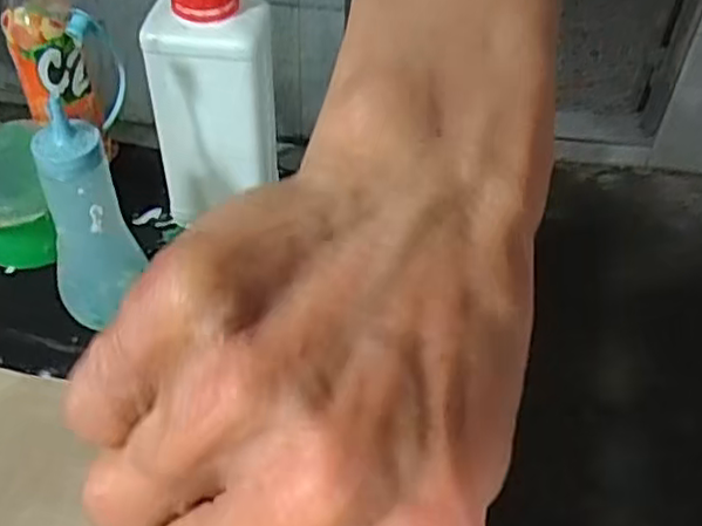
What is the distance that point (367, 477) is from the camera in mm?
126

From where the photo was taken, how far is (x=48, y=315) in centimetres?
59.3

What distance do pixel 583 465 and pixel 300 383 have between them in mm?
1442

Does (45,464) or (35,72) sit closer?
(45,464)

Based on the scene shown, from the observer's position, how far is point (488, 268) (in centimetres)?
15.8

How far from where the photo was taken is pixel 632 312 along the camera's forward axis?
1.558 m

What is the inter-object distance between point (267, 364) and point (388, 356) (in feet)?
0.073

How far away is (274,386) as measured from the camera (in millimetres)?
129

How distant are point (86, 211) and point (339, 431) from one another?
427 mm

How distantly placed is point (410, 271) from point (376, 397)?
2.8cm

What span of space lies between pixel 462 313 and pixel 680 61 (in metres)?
2.335

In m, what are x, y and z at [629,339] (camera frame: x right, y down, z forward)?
(0.541, 0.148, 1.526)

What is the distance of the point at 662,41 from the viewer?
7.647ft

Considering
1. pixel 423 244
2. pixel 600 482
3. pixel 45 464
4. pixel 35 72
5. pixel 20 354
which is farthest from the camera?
pixel 600 482

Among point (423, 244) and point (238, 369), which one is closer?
point (238, 369)

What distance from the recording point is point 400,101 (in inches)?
6.54

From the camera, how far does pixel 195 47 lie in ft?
1.825

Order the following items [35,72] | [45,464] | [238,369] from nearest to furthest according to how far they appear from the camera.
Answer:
[238,369]
[45,464]
[35,72]

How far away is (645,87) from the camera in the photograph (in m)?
2.271

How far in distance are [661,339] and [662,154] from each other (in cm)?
85.1

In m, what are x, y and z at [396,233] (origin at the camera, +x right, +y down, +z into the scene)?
(0.009, -0.006, 0.154)

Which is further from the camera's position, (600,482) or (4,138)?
(600,482)

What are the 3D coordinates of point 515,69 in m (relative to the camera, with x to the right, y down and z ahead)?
(0.037, -0.043, 0.176)
